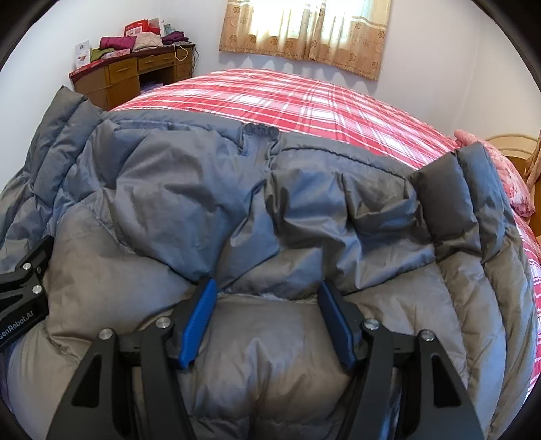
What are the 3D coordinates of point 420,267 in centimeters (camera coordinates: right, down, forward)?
(9.7, 2.2, 10.0)

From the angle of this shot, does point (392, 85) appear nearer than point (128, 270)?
No

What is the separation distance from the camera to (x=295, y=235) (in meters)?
0.106

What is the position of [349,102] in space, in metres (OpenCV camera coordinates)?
(0.275, -0.410, 0.524)

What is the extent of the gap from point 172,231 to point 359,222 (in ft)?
0.322

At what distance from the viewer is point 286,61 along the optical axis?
1.418 m

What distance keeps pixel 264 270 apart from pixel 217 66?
2.291 m

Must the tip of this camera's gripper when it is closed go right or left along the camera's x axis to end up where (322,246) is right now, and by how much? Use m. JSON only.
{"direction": "right", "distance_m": 0.029}

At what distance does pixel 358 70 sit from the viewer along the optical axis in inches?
48.90

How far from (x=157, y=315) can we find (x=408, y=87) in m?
2.211

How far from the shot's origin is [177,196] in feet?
0.310

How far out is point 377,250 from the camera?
0.107 metres

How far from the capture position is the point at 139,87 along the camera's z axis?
1.093 meters

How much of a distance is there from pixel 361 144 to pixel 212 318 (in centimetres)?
32.5

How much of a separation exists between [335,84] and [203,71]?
4.396 ft

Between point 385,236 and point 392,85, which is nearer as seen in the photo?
point 385,236

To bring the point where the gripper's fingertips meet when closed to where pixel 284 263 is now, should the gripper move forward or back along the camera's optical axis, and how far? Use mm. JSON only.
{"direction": "back", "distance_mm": 26}

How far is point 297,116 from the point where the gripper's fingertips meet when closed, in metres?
0.320

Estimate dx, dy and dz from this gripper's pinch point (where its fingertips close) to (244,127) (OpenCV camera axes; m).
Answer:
(-0.015, -0.115, 0.012)

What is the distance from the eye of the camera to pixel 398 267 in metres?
0.097

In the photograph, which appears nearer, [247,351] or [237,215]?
[247,351]

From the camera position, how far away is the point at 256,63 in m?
1.497

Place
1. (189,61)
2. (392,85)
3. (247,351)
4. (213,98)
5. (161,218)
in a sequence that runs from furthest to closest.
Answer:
1. (189,61)
2. (392,85)
3. (213,98)
4. (161,218)
5. (247,351)

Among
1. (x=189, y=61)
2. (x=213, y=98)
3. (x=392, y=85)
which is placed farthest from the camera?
(x=189, y=61)

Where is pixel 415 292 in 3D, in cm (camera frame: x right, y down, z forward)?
(8.0, 3.1, 8.5)

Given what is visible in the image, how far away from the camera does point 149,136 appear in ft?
0.359

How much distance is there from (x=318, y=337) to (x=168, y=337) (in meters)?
0.058
